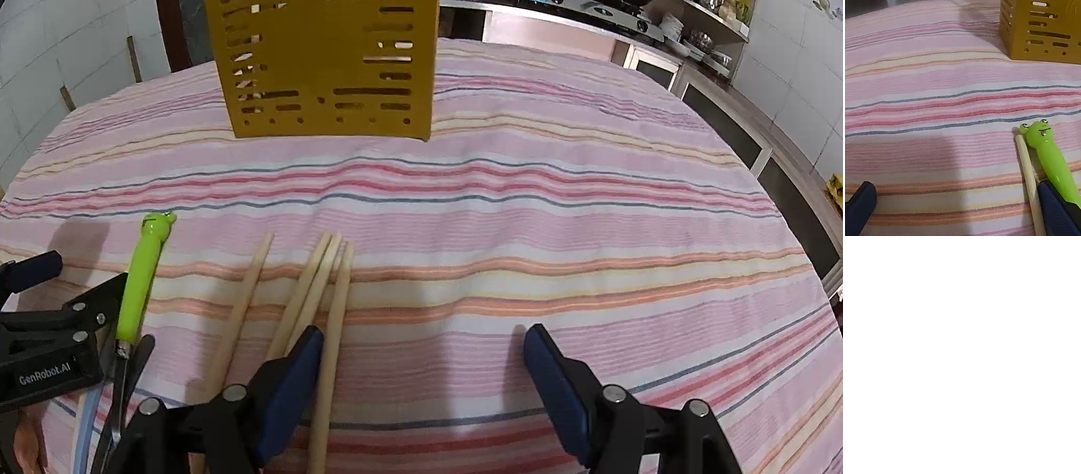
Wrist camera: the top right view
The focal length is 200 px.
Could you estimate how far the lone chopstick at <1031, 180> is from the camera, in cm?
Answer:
It's roughly 11.0 cm from the lens.
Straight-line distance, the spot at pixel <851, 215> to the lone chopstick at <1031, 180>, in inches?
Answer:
About 4.0 in apart.
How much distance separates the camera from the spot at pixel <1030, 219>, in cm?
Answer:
That's 9.6 cm.
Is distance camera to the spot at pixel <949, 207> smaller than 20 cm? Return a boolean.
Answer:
True
